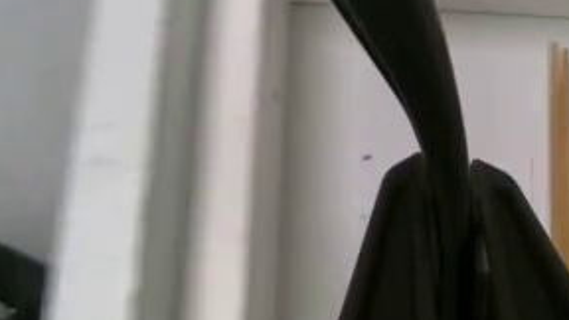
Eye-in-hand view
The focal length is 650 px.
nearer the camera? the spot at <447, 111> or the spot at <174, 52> spot at <447, 111>
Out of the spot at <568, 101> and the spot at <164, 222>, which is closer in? spot at <164, 222>
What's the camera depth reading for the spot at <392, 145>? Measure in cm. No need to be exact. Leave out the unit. 33
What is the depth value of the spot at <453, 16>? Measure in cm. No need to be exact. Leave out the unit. 35
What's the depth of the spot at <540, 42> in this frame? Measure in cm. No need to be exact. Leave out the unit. 34
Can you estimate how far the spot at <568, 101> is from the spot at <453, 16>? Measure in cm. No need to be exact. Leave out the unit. 8
